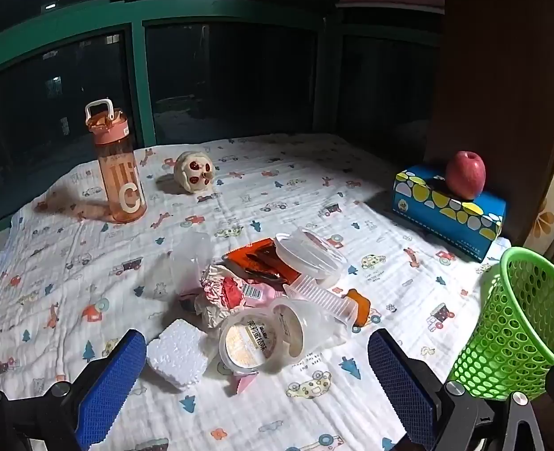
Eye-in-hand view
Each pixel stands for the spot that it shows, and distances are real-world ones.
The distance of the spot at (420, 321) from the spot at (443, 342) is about 0.04 meters.
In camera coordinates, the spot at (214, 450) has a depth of 0.18 meters.
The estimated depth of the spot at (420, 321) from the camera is 0.30 meters.
